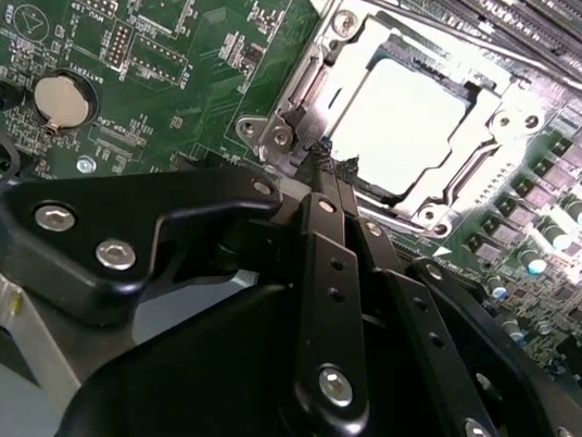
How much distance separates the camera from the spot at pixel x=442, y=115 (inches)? 6 in
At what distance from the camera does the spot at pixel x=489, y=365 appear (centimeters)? 10 cm
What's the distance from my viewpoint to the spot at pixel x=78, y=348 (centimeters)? 7 cm
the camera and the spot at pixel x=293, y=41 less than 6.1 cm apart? no
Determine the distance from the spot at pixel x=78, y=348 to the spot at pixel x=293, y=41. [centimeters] 12 cm
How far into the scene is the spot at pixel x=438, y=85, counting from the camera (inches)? 6 in
